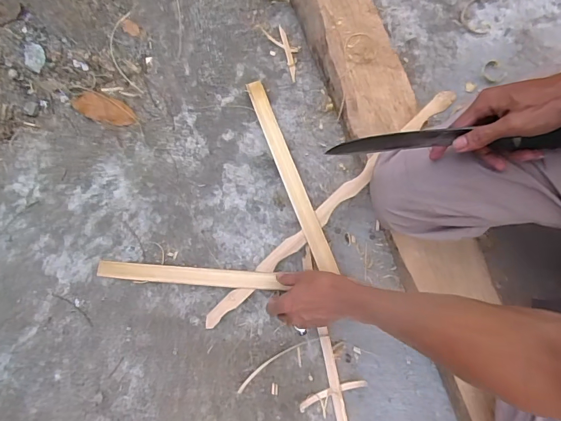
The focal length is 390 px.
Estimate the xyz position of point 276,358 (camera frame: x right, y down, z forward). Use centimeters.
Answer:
(-0.6, 23.9, 63.5)

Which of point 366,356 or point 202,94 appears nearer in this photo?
point 366,356

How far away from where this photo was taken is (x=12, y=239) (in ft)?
2.23

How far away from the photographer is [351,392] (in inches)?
24.45

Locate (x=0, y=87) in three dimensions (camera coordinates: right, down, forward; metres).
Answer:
(-0.517, -0.227, 0.727)

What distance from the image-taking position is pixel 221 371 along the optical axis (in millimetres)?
634

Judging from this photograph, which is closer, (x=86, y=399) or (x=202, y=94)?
(x=86, y=399)

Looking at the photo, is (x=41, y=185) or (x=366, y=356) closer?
(x=366, y=356)

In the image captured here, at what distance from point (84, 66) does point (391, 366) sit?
75.2 centimetres

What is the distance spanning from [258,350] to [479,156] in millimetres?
434

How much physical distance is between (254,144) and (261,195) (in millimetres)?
95

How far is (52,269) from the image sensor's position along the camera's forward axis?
0.67 metres

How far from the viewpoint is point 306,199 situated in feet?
2.11

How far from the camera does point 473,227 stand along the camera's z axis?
514 mm

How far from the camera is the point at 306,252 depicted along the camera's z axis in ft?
2.10

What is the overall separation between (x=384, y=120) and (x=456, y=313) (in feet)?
1.24

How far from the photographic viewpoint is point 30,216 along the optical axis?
688 mm

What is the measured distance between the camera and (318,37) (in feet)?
2.27

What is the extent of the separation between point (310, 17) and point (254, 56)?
12.2 cm

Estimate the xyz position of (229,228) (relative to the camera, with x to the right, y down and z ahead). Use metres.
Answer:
(-0.088, 0.030, 0.676)

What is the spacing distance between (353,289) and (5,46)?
0.77 m
